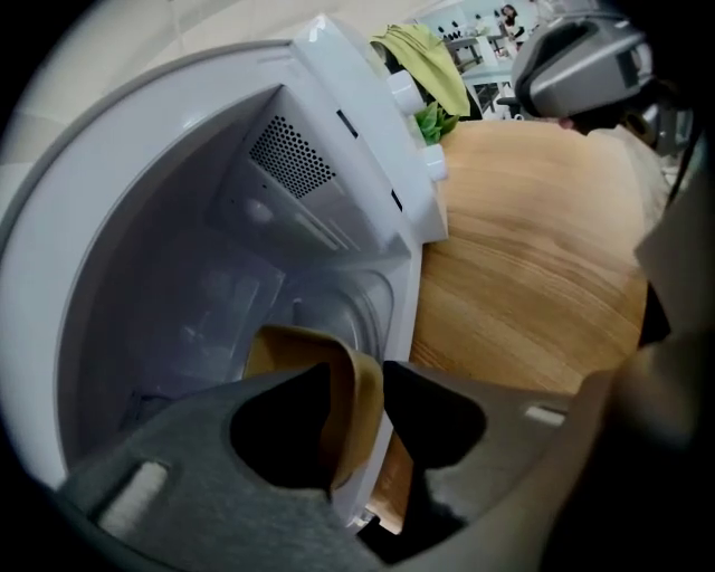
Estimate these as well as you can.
How far does the open microwave seen at [335, 130] sit from the yellow container seen at [286, 344]? Tell me briefly.
=> About 0.189 m apart.
Camera distance of the spot at [485, 180]? Tell me briefly.
=> It's roughly 0.210 m from the lens.
what is distance of the open microwave seen at [335, 130] to the camera
Tell me briefly.
=> Estimated at 0.087 m.
Range to the spot at [403, 136]? Tell me briefly.
=> The camera is 0.105 m from the spot at [403, 136].
0.08 m: is the yellow container seen at [286, 344] farther than that from the camera? (yes/no)
=> yes
